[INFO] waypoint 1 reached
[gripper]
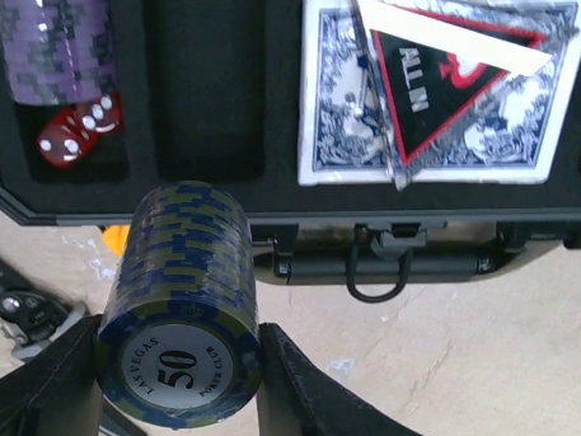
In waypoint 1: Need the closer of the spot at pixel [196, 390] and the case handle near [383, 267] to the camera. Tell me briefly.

Going with the spot at pixel [196, 390].

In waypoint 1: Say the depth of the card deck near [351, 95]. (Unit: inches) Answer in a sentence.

It's about 7.5 inches away.

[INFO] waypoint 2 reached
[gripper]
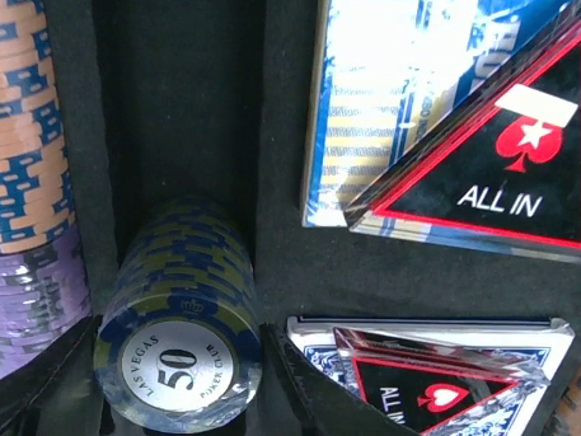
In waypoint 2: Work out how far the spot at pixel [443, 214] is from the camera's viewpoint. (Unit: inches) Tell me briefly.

Maybe 5.6 inches.

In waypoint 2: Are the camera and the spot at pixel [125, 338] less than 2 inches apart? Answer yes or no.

No

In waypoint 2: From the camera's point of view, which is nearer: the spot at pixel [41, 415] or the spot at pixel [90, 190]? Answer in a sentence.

That's the spot at pixel [41, 415].

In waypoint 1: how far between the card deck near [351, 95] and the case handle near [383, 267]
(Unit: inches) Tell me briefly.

Around 4.0 inches, point to point.

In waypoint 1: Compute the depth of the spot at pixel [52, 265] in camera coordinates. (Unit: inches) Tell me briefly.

Depth: 11.0 inches.

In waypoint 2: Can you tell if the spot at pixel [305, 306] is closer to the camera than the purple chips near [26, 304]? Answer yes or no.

No

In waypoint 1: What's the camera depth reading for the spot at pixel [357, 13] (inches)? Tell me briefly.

Approximately 6.9 inches.

